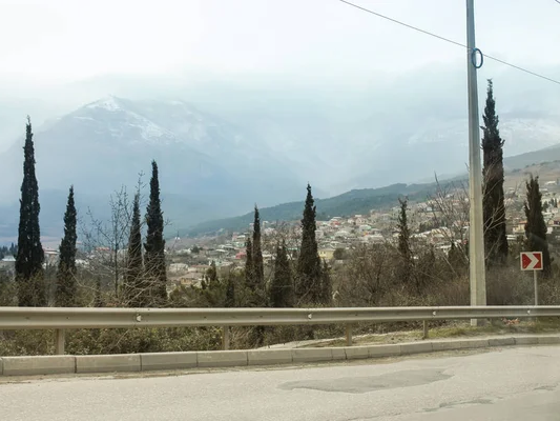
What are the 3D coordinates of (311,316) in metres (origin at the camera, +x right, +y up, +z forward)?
(0.62, -2.08, 12.38)

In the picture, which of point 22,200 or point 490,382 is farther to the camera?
point 22,200

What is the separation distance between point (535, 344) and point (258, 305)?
27.8 metres

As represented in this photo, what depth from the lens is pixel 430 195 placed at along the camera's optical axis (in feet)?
131

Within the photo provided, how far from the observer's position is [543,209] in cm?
5229

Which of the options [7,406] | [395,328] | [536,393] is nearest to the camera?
[7,406]

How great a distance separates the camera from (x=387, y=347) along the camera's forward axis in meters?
12.8

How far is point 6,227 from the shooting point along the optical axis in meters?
76.0

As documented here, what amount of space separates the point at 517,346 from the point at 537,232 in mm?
38624

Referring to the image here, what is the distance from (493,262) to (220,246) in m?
42.3

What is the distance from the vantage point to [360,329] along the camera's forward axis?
2022 centimetres

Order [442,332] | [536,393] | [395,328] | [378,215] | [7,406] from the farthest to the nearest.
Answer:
[378,215] → [395,328] → [442,332] → [536,393] → [7,406]

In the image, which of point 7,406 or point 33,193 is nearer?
point 7,406

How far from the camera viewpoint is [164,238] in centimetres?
4285

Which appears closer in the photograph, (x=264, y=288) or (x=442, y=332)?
(x=442, y=332)

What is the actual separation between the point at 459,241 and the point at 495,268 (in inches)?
225

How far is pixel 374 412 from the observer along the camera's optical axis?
24.2ft

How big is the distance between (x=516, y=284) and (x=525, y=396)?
15.9 m

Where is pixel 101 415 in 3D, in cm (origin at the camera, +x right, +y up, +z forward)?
(-191, -219, 674)

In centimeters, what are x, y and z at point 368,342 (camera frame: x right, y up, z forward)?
(209, -313, 1487)

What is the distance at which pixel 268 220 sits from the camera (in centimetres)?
7846

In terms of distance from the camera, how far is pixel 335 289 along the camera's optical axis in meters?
37.1

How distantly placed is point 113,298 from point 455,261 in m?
20.6
